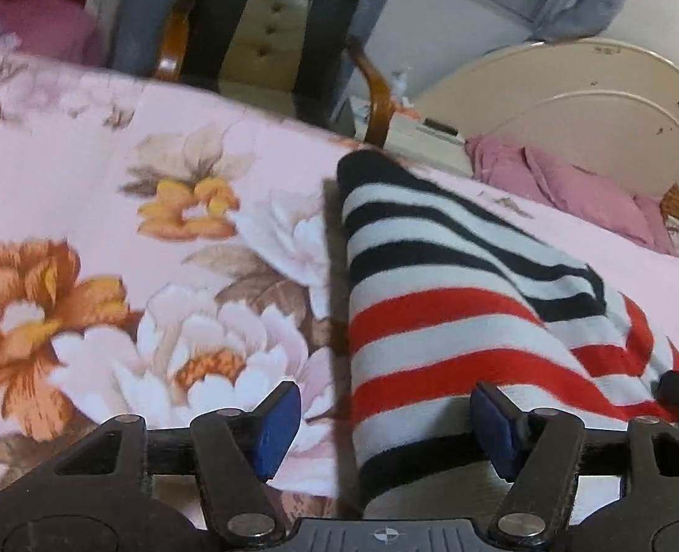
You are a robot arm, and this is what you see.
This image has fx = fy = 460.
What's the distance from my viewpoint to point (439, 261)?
0.213 meters
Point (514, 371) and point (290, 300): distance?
0.111 meters
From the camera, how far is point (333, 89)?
1.272 meters
